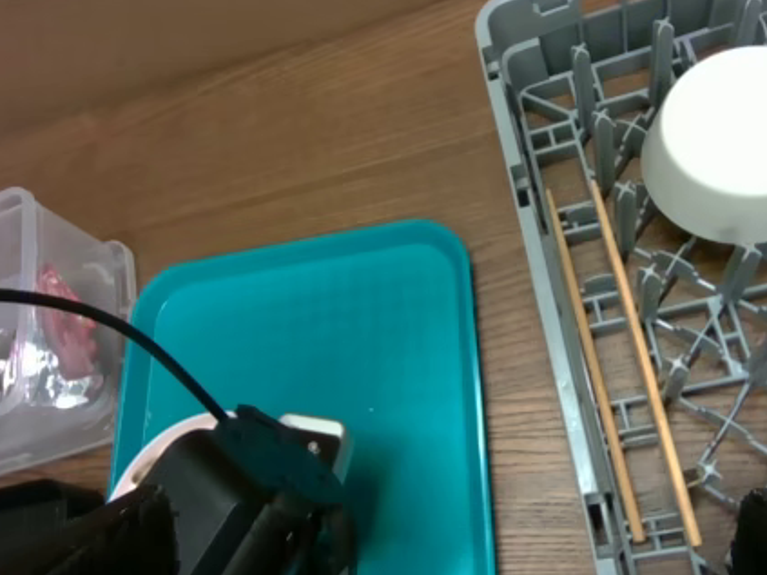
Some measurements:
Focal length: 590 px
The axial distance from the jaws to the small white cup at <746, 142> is 26.3 cm.
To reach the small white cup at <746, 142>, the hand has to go right.
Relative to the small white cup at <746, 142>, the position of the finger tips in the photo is lower.
